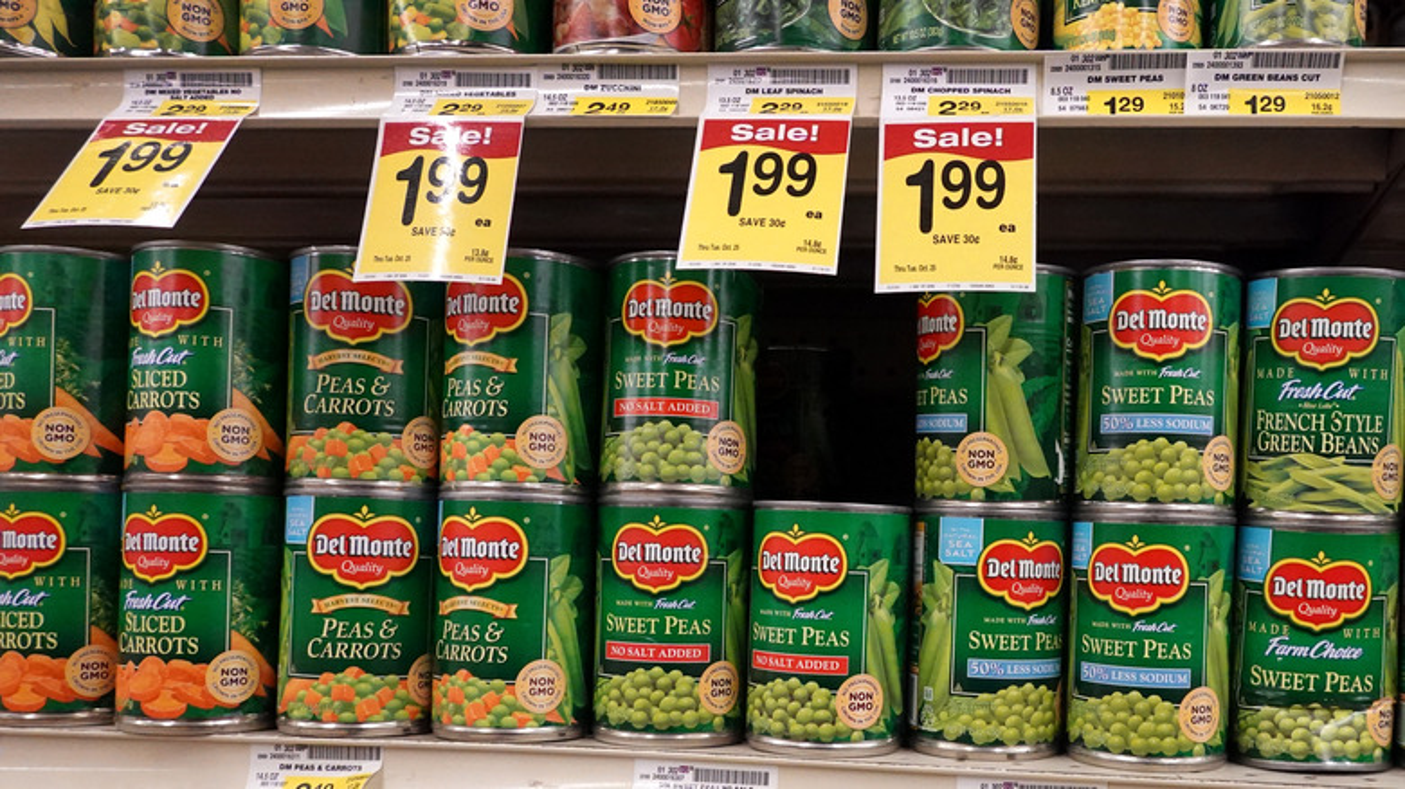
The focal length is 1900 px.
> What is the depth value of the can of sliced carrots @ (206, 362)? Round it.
89 centimeters
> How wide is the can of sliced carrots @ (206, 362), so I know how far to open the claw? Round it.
7 centimeters
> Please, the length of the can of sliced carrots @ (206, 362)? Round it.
11 centimeters
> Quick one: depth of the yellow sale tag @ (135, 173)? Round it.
86 centimeters
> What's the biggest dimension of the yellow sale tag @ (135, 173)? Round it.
11 centimeters
